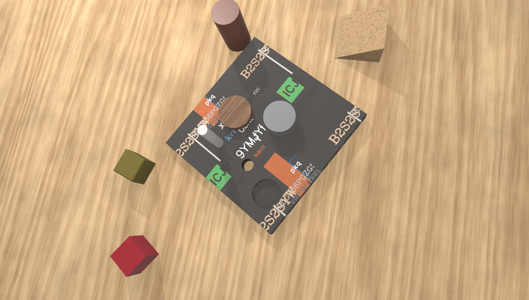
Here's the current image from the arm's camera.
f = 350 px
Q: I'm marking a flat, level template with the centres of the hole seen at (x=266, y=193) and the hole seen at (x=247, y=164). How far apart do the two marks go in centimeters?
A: ~4.3 centimeters
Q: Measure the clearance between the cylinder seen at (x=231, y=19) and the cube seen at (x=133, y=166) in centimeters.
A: ~18.5 centimeters
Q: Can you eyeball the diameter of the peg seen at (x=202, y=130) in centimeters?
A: ~1.1 centimeters
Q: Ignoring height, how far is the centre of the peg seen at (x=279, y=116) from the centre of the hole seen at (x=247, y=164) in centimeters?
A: ~6.9 centimeters
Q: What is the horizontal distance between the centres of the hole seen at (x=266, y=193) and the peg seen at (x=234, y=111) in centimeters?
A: ~10.9 centimeters
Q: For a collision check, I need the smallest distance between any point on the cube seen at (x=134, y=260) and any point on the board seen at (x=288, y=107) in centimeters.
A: ~10.9 centimeters
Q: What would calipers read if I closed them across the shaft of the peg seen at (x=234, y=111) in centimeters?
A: ~4.3 centimeters
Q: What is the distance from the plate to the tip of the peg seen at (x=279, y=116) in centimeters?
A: ~1.9 centimeters
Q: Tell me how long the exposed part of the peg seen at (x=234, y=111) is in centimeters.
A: ~0.9 centimeters
